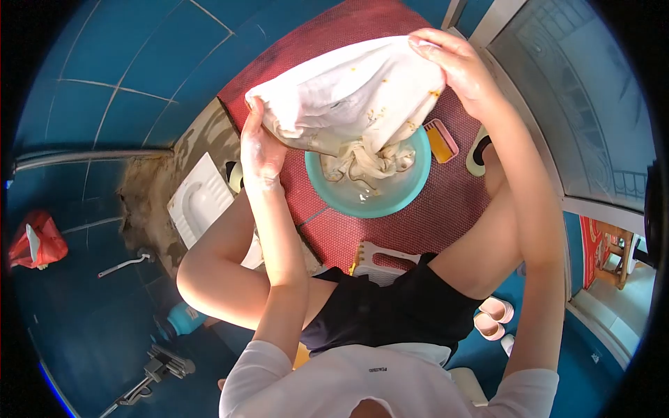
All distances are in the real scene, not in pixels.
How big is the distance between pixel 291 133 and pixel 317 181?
291 millimetres

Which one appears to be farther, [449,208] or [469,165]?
[449,208]

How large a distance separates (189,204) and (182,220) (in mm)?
89

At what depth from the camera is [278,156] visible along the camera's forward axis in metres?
0.28

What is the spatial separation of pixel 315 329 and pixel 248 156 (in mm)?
337

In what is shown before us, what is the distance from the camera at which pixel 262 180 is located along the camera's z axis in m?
0.28

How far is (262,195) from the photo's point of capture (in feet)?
0.97

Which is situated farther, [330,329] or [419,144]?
[419,144]

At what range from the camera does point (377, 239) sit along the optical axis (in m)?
0.71

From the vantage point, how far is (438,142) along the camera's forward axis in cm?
58.4

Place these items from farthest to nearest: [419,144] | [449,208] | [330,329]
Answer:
[449,208] → [419,144] → [330,329]

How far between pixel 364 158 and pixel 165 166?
3.050 ft

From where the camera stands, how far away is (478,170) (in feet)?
1.86

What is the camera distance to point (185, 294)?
0.29 metres

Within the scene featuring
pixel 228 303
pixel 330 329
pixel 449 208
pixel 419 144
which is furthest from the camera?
pixel 449 208

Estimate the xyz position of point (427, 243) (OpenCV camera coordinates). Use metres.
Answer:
(0.319, 0.101, 0.680)

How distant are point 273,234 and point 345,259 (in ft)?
1.46

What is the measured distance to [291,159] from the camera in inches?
28.18

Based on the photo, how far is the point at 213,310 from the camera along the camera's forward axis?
290mm

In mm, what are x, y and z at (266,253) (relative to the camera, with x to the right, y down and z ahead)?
(-112, 65, 340)

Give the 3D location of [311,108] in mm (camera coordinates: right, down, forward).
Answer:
(-30, -138, 258)

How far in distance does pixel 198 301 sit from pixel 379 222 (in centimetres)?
57.1
